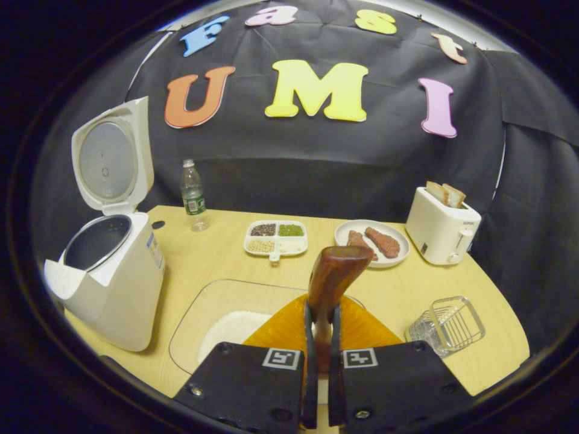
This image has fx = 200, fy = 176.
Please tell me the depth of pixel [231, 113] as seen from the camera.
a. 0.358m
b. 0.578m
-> b
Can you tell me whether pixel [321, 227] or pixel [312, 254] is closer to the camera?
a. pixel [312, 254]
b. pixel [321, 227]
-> a
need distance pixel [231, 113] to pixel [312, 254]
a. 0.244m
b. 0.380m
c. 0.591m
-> c
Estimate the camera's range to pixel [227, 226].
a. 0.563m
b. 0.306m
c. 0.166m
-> a
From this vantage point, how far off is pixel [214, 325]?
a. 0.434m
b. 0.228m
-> b
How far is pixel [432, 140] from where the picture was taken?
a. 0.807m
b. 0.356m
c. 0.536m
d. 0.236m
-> c
